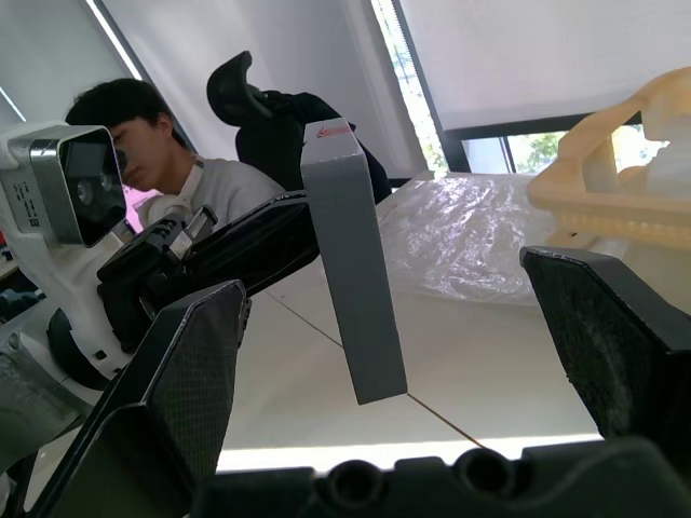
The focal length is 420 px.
Question: From where this photo was taken, how far away is the spot at pixel [222, 327]?
1: 93 mm 2: 43 mm
Answer: 1

Question: What's the straight distance from the spot at pixel [586, 245] over to the spot at pixel [141, 494]?
1: 791 mm 2: 405 mm
Answer: 2

Question: Is the spot at pixel [460, 404] farther from the camera than the spot at pixel [552, 205], or is it the other way around?
1: the spot at pixel [552, 205] 2: the spot at pixel [460, 404]
Answer: 1

Question: Could you tell me how far apart the spot at pixel [129, 87] and the spot at pixel [552, 205] really are?
1: 1648 mm 2: 3298 mm 3: 823 mm
Answer: 3

Question: closer one? the spot at pixel [129, 87] / the spot at pixel [586, 245]
1: the spot at pixel [586, 245] 2: the spot at pixel [129, 87]
Answer: 1

